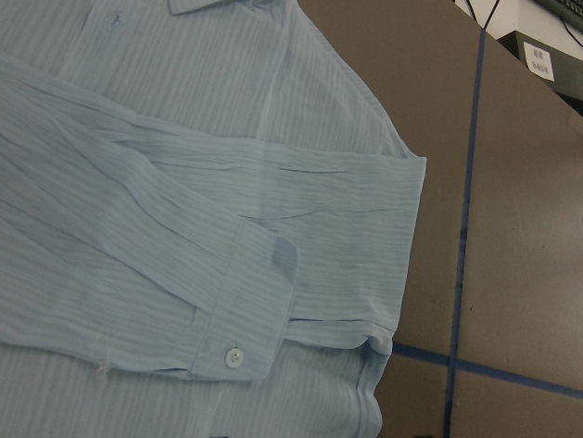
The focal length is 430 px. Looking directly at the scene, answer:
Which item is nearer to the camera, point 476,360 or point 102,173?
point 102,173

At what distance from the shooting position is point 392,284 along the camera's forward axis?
0.361m

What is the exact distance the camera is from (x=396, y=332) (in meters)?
0.377

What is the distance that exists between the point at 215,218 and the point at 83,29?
5.64 inches

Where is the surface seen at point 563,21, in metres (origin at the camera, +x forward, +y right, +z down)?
(0.898, 0.567, -0.412)

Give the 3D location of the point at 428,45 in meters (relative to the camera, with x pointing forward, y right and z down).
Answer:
(0.466, 0.148, -0.187)

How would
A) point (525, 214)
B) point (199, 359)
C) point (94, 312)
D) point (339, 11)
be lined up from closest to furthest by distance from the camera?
point (94, 312) → point (199, 359) → point (339, 11) → point (525, 214)

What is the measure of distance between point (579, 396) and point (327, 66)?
507mm

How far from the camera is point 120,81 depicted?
276 mm

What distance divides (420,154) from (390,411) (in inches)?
9.47

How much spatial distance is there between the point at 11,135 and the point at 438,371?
382 millimetres

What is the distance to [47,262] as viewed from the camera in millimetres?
235

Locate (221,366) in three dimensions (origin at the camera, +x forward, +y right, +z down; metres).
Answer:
(0.280, -0.046, 0.096)

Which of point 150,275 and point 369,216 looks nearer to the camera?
point 150,275

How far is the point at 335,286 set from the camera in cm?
33.5

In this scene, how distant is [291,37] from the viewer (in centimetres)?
35.9

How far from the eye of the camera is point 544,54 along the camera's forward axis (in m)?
0.691

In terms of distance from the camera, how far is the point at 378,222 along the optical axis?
37.3 cm

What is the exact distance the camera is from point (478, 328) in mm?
440

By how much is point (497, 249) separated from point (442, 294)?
4.35 inches

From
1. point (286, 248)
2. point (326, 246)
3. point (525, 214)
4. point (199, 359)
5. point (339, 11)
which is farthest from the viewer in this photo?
point (525, 214)

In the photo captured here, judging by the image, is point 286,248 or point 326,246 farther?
point 326,246

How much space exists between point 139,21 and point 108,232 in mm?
144
